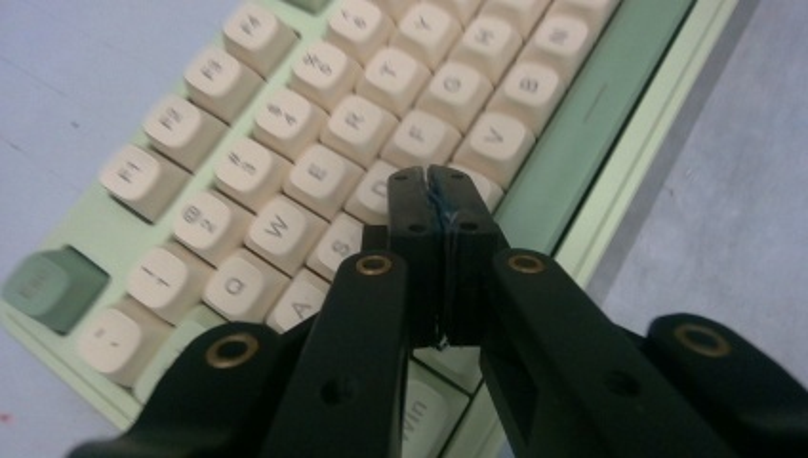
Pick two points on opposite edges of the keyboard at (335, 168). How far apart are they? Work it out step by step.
Actual span ≈ 20.4 cm
Opposite edges: (18, 267), (708, 52)
Span in the image = √((708 - 18)² + (267 - 52)²) = 723 px
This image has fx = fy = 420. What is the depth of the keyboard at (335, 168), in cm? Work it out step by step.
Depth = focal length × actual span / span in the image = 420 × 20.4 / 723 = 11.9 cm
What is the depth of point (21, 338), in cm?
11.7
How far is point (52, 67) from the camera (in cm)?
19.1
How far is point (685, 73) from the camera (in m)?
0.120
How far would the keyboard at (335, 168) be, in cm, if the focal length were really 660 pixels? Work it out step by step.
Depth = focal length × actual span / span in the image = 660 × 20.4 / 723 = 18.6 cm
